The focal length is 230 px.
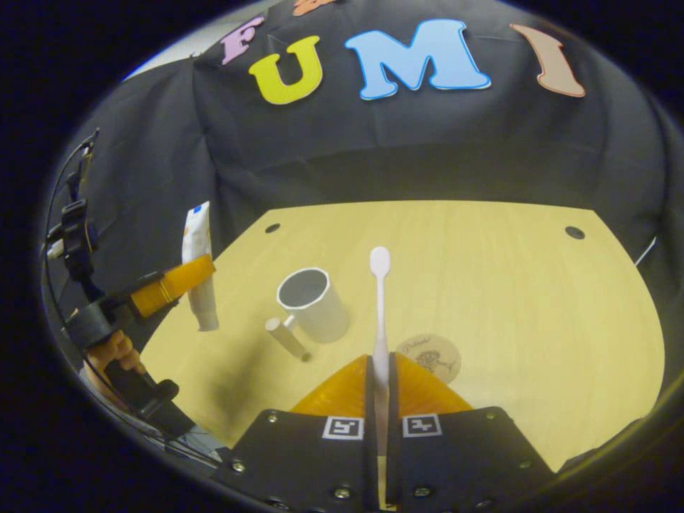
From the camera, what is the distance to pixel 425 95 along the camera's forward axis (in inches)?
16.22

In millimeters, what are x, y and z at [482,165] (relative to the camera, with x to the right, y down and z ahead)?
(351, -276, 467)

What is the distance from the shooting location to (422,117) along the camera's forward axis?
46.3 cm

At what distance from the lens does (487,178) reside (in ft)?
1.580

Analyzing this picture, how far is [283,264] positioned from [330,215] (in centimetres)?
22.7

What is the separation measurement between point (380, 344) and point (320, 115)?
2.409ft

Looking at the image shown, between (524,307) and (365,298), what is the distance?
0.234m

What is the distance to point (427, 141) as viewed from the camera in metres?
0.505

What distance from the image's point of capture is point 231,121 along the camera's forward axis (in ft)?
2.329

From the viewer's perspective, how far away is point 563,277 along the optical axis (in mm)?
234

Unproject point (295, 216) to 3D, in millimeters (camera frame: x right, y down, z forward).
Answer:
(-147, -141, 690)

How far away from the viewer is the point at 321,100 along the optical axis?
0.551 meters

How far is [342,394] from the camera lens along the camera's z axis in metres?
0.090

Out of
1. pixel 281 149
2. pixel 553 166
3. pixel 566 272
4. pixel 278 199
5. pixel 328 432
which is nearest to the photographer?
pixel 328 432

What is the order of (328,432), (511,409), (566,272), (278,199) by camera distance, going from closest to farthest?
(328,432) < (511,409) < (566,272) < (278,199)

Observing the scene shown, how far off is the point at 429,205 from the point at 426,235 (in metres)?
0.154

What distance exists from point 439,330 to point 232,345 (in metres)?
0.320

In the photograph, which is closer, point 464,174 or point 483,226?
point 483,226

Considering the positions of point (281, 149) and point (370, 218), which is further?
point (281, 149)

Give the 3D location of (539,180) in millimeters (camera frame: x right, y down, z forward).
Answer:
(500, -238, 398)

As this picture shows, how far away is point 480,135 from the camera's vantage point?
0.414 metres

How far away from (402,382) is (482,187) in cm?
60.7

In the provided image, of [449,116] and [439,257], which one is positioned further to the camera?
[449,116]
